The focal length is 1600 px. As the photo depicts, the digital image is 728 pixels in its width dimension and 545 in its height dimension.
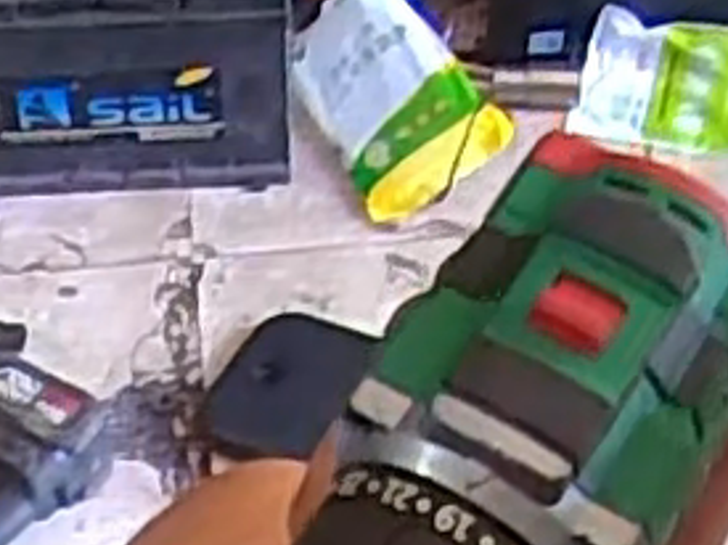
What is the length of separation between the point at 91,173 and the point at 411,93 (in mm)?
286

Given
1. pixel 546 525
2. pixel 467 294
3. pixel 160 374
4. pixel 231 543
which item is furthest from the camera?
pixel 160 374

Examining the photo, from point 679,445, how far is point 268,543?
336 millimetres

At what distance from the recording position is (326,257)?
1329mm

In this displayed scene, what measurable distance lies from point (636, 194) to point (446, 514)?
0.224 ft

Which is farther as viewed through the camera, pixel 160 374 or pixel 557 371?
pixel 160 374

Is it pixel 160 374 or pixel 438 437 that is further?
pixel 160 374

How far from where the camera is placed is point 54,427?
110.3 cm

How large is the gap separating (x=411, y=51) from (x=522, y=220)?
3.767ft

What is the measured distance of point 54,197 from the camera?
4.510 feet

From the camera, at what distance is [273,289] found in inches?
51.03

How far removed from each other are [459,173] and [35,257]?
1.187ft

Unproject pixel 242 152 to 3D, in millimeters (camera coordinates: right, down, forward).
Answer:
(-105, -104, 1383)

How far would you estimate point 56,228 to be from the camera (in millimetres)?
1360

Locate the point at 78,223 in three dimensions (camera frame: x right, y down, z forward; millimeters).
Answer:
(-246, -42, 1367)

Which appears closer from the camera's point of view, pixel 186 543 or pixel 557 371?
pixel 557 371

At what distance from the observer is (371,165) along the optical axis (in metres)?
1.390

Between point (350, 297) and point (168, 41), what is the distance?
0.257 meters

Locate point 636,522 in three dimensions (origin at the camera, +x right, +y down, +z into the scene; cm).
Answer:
(4.3, 4.0, 25.7)

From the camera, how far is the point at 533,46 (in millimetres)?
1479

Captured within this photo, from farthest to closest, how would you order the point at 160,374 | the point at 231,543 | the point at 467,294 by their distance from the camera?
the point at 160,374, the point at 231,543, the point at 467,294

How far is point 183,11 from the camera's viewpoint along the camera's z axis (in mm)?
1296

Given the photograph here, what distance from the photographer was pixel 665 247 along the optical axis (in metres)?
0.273
